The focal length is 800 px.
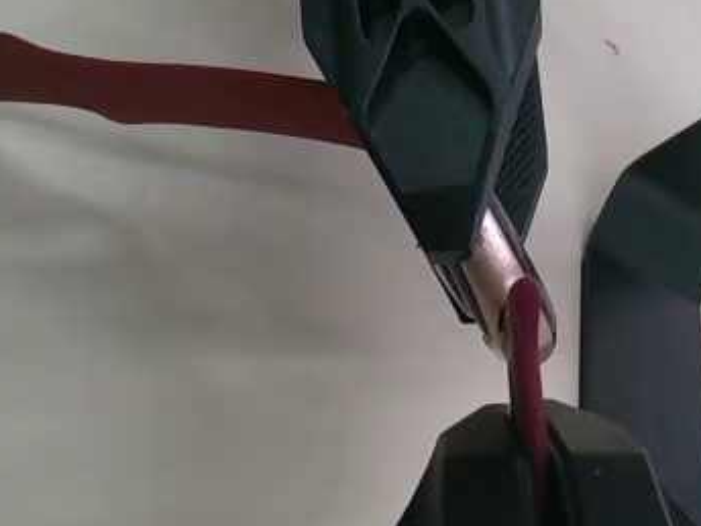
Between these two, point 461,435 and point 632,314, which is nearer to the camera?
point 461,435

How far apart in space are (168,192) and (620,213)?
0.139 meters

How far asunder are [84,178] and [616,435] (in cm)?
12.8

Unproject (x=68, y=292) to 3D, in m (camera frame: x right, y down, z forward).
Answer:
(-0.053, 0.006, 0.159)

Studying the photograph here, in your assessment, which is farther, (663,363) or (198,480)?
(663,363)

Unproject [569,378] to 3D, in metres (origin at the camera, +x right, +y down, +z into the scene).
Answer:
(0.061, 0.032, 0.219)

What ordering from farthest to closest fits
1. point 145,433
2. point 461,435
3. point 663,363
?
1. point 663,363
2. point 145,433
3. point 461,435

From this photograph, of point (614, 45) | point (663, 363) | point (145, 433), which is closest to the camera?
point (145, 433)

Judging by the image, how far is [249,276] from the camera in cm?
18.0

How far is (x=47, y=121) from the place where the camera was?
173mm

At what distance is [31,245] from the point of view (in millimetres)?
160

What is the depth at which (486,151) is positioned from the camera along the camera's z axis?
0.291 ft

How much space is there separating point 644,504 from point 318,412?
0.112 metres

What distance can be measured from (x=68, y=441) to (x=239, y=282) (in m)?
0.049

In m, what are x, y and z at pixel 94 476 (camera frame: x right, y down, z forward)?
(-0.046, 0.038, 0.146)

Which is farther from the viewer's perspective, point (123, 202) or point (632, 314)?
point (632, 314)

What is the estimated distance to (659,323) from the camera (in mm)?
239

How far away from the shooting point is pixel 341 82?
9.0 cm

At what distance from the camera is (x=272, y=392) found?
0.557ft

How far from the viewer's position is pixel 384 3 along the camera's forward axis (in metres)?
0.091

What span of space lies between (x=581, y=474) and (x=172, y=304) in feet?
0.374

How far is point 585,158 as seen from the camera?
27.2 centimetres

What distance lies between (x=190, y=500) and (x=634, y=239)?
157 millimetres
